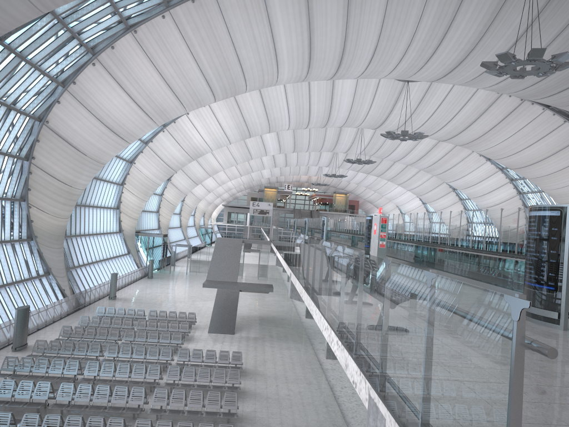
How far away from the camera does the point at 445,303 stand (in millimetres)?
2653

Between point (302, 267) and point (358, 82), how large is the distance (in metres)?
35.2

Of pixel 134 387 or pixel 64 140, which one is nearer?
pixel 134 387

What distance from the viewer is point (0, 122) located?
2253 cm

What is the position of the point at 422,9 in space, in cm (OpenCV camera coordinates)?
(729, -1080, 2613)

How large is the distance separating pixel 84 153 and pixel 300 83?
20.5 m

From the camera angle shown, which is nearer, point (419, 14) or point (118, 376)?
point (118, 376)

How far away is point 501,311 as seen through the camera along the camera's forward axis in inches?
81.2

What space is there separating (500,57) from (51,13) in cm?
1903

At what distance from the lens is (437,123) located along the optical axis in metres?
47.9

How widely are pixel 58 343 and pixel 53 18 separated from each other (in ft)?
42.8

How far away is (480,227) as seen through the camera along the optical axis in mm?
16082

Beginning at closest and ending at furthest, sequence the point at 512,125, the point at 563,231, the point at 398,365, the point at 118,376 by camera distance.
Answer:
the point at 398,365, the point at 563,231, the point at 118,376, the point at 512,125

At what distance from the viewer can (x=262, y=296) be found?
4119 cm

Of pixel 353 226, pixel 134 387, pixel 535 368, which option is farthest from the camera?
pixel 353 226

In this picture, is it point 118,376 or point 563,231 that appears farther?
point 118,376

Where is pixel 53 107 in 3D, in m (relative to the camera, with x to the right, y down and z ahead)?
(-12.02, -5.50, 25.59)

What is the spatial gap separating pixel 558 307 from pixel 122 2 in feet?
69.9

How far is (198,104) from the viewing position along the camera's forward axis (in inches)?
1247

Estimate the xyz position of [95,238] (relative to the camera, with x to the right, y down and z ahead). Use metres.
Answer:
(-15.30, 2.01, 39.97)

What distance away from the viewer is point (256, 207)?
33.5 metres

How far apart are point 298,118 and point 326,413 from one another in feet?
115

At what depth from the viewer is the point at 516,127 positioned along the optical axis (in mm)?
45971
